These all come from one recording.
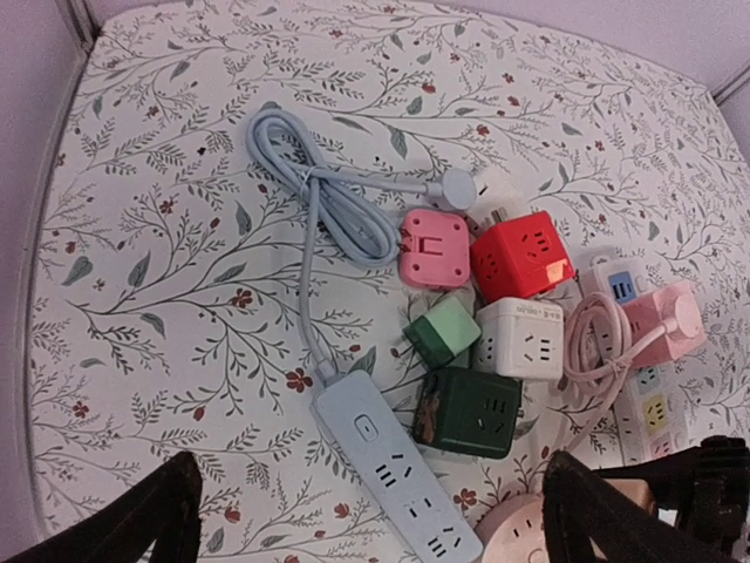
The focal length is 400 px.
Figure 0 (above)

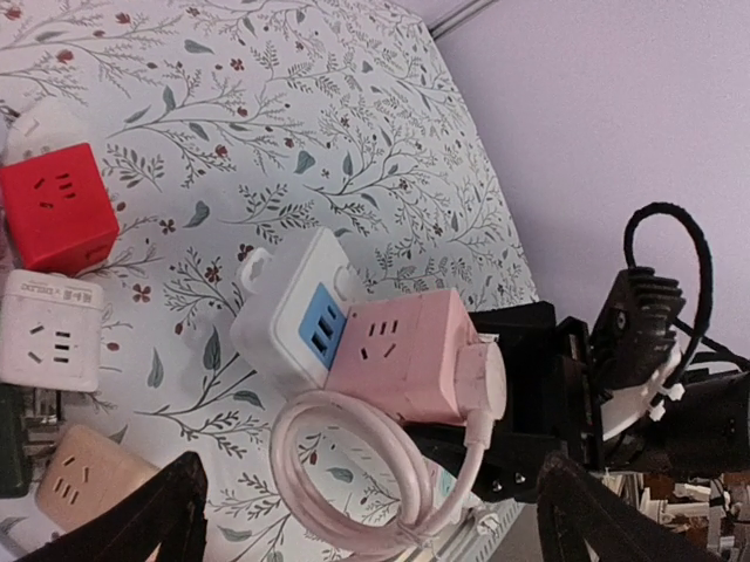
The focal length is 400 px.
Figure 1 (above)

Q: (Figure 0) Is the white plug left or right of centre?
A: Right.
